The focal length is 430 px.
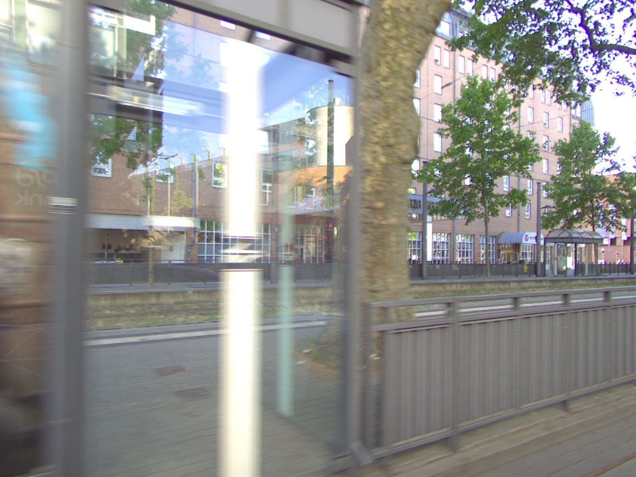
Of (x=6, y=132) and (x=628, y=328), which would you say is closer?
(x=6, y=132)

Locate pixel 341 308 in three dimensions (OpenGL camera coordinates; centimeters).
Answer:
(26, -78, -494)

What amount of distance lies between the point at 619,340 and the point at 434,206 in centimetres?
2528

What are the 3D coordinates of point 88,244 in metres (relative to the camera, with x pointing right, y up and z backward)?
(-0.93, -0.02, -1.68)

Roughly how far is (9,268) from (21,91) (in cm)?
60

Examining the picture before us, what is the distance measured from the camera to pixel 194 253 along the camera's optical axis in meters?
28.5

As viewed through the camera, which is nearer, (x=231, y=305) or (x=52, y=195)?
(x=52, y=195)

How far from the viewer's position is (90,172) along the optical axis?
1.66m

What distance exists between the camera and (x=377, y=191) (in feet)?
16.0

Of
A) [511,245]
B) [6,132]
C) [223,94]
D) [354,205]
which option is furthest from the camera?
[511,245]

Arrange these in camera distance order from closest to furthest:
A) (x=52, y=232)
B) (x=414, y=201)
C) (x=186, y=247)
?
(x=52, y=232) < (x=186, y=247) < (x=414, y=201)

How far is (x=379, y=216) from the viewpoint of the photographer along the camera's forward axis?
485cm

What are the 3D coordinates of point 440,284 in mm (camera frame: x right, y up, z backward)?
(5594, -2055, -20092)

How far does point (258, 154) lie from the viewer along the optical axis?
212 cm

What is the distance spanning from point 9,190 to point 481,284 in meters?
22.0

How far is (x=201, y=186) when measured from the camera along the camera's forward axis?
29.0 m

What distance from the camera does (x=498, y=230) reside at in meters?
49.0

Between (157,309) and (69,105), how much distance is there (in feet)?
32.2

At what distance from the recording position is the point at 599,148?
111 ft

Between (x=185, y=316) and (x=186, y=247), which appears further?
(x=186, y=247)

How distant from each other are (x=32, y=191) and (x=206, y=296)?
12538 mm

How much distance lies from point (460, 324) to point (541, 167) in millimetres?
55227

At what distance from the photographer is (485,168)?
22978 mm
